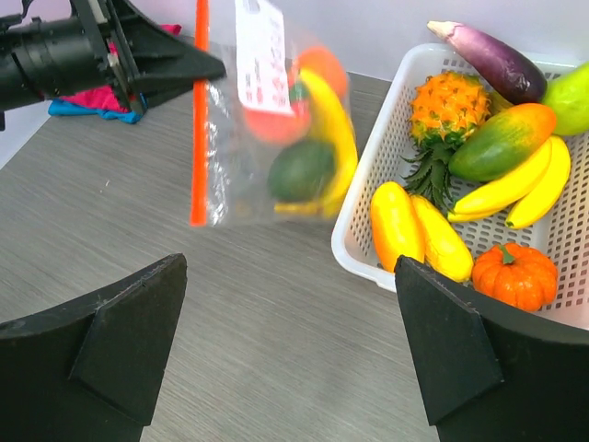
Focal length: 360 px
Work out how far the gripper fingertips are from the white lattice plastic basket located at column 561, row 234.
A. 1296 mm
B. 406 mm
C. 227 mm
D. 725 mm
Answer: B.
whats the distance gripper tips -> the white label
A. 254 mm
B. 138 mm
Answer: A.
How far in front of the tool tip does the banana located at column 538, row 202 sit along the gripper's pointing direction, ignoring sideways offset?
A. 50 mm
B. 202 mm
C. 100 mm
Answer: B.
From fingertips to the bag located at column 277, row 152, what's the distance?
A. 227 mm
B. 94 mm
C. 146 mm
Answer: A.
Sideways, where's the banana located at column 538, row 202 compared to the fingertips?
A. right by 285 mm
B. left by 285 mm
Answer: A.
